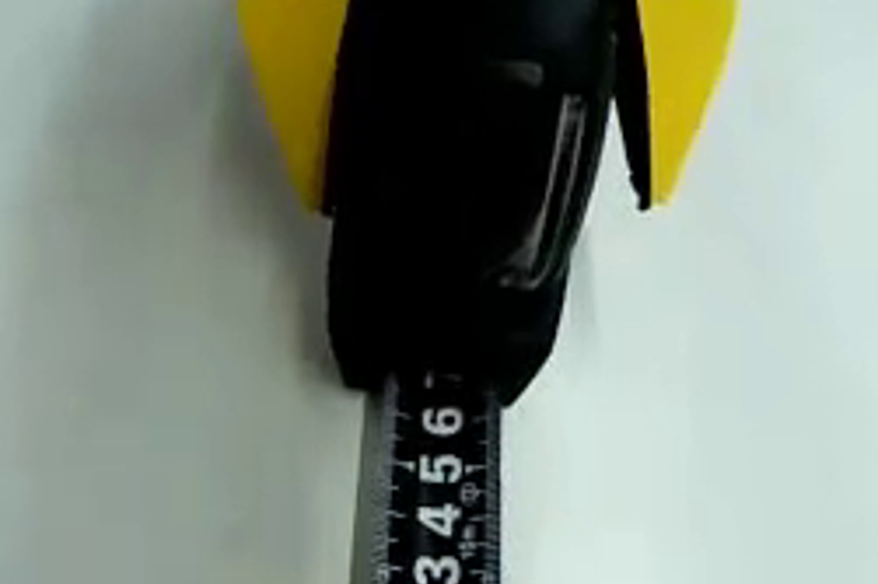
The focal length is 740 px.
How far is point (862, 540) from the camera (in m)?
0.147
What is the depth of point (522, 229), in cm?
11.6
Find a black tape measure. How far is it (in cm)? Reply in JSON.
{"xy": [439, 547], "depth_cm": 12.6}
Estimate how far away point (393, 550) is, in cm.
12.5
